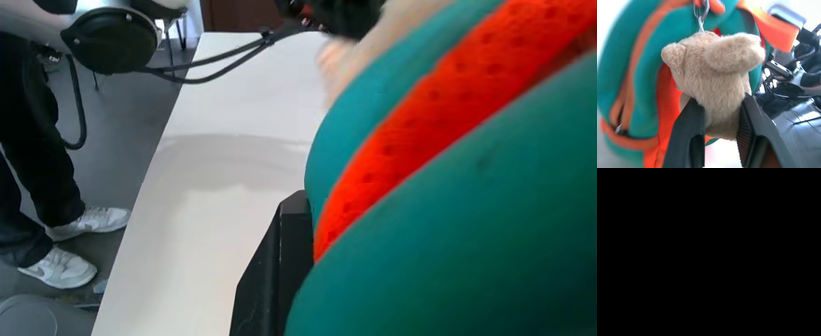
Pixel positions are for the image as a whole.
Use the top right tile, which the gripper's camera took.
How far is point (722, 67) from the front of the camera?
62mm

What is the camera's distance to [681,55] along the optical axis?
7.1 cm

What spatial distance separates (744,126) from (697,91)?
0.093ft

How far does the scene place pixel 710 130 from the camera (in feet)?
0.249

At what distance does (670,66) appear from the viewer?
7.3cm

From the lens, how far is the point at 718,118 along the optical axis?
0.072m

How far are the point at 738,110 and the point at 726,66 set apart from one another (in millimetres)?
25

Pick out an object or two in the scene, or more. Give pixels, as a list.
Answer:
- small metal ring [701,13]

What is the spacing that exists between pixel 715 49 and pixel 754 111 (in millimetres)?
34

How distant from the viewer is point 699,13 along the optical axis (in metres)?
0.086

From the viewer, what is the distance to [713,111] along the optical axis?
7.1cm

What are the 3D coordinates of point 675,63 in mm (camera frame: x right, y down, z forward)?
(-17, -11, 71)

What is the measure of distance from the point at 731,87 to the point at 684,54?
0.097ft

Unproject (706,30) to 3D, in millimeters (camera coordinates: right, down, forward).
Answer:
(-2, -36, 92)

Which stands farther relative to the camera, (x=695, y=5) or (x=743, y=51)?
(x=695, y=5)

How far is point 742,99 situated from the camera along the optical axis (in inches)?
2.83
